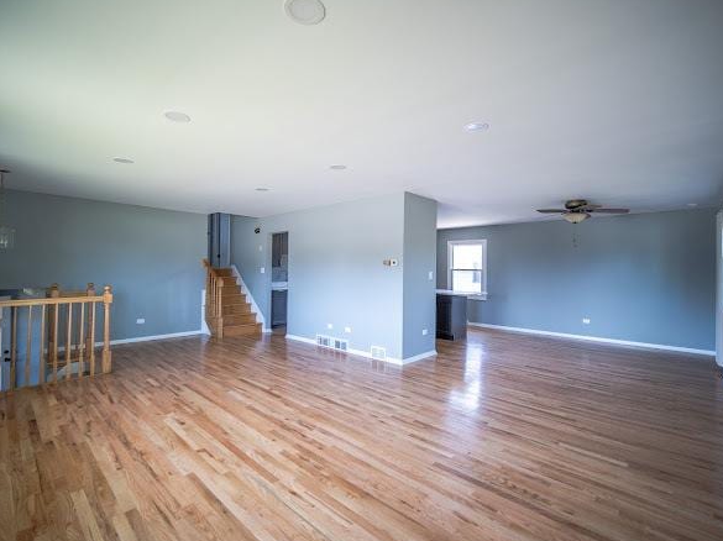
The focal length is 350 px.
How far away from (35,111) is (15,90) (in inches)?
13.9

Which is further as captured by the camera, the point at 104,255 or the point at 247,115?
the point at 104,255

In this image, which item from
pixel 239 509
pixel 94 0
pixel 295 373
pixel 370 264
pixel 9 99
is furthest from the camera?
pixel 370 264

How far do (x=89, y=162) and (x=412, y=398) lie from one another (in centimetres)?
443

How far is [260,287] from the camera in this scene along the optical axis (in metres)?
7.87

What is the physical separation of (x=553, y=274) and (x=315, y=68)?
23.9 ft

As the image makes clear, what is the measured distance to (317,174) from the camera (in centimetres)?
428

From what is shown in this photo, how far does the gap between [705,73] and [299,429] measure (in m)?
3.68

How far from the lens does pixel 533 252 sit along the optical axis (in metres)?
7.93

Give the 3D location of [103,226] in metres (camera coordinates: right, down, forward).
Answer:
(-4.65, -0.78, 6.28)

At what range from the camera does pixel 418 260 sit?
5.45m

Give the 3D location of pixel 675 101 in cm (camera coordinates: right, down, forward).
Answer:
(209, -112, 231)

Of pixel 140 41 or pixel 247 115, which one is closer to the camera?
pixel 140 41

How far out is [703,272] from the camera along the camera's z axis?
602 cm

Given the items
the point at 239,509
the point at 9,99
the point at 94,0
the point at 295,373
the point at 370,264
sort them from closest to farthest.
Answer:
1. the point at 94,0
2. the point at 239,509
3. the point at 9,99
4. the point at 295,373
5. the point at 370,264

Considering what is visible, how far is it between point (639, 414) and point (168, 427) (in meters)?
4.45

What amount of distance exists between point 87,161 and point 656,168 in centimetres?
625

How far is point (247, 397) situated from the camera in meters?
3.74

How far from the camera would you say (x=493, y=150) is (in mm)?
3304

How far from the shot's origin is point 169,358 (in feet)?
17.6

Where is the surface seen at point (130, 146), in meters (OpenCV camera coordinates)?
(-2.22, -1.19, 3.37)

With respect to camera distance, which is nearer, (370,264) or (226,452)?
(226,452)

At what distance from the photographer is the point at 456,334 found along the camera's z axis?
23.3 ft
